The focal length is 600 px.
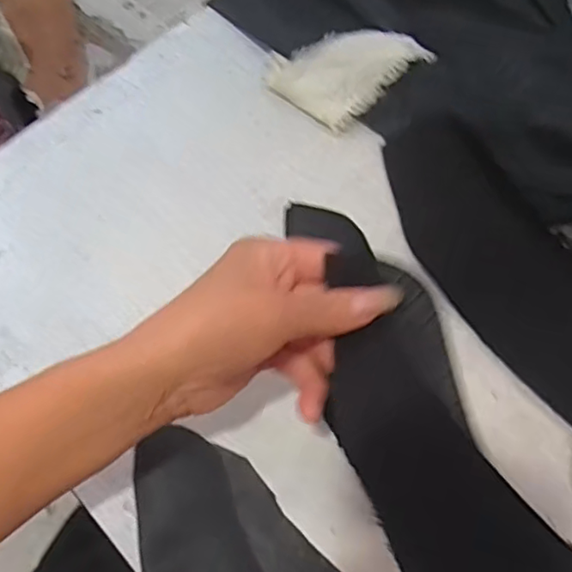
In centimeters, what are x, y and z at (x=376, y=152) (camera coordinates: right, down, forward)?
(6.3, -9.2, 41.8)

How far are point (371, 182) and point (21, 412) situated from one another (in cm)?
26.4

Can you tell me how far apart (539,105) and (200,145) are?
0.227m

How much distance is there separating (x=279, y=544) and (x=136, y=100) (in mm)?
324

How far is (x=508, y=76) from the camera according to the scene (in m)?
0.400

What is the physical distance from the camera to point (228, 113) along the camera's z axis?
0.444 metres

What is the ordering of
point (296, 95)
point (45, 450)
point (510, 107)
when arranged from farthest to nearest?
point (296, 95), point (510, 107), point (45, 450)

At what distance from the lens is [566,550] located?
0.308 meters

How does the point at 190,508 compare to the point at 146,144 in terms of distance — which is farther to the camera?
the point at 146,144

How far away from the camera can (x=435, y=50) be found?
1.379 ft

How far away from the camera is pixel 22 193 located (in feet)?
1.387

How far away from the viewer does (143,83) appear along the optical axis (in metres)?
0.458

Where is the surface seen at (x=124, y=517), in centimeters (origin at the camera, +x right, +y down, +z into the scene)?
(-8.8, 12.6, 32.9)

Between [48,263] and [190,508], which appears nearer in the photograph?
[190,508]

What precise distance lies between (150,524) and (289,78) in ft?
1.002

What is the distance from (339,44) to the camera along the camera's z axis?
16.46 inches

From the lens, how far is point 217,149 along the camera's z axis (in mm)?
432

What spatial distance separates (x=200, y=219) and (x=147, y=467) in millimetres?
164

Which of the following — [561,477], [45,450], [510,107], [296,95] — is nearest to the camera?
[45,450]

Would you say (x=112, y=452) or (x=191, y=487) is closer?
(x=112, y=452)

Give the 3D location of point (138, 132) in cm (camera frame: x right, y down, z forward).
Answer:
(-10.7, -11.2, 43.9)

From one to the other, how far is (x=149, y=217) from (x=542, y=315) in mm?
272

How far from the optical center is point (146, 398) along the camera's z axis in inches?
9.89
